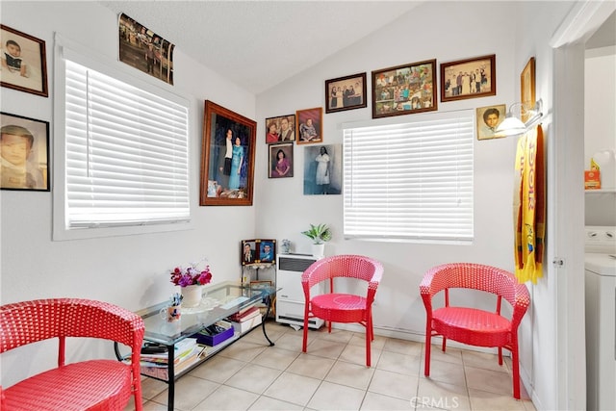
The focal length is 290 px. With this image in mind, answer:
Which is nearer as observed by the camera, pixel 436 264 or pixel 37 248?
pixel 37 248

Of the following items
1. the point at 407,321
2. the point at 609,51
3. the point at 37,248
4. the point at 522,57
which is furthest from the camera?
the point at 407,321

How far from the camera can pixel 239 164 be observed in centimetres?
312

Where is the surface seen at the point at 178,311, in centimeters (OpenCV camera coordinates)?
(-88, 72, 199)

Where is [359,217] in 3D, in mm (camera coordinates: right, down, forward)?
(541, 121, 3074)

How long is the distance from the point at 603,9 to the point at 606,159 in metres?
1.17

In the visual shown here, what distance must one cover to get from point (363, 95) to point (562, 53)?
1652 mm

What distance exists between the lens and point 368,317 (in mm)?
2377

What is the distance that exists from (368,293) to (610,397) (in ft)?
4.61

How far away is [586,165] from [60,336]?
3538mm

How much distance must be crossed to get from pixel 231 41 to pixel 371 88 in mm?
1401

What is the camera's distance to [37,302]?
1.47 m

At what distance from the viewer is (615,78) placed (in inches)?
84.2

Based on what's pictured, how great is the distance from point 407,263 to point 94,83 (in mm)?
2864

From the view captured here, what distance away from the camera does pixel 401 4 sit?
272 cm

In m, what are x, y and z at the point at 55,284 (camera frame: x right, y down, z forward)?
(-1.45, 0.45, 1.67)

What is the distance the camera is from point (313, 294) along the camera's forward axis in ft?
9.55

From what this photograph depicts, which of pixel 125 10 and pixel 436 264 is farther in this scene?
pixel 436 264

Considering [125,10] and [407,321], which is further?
[407,321]

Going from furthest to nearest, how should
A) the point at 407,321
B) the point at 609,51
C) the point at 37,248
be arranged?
the point at 407,321
the point at 609,51
the point at 37,248

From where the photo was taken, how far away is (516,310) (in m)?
1.96

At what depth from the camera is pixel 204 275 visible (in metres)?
2.23

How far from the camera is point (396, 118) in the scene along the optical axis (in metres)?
2.89
